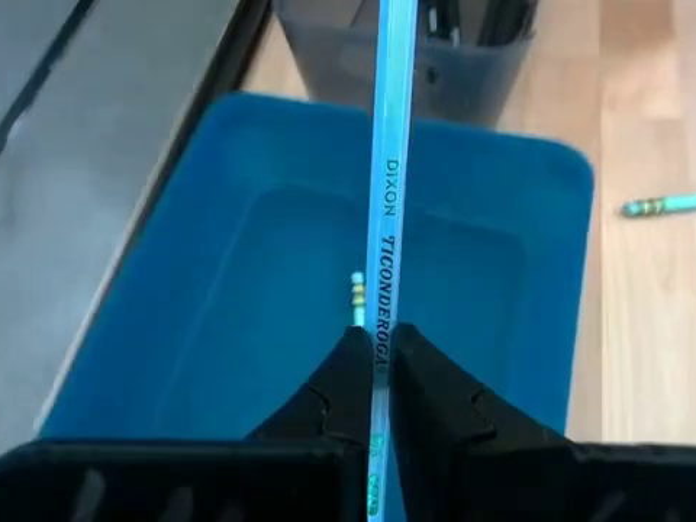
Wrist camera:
- the spot at pixel (299, 171) distance to camera: 278 mm
- the shaft located at (393, 131) distance to camera: 88 mm
- the spot at pixel (425, 167) distance to camera: 246 mm
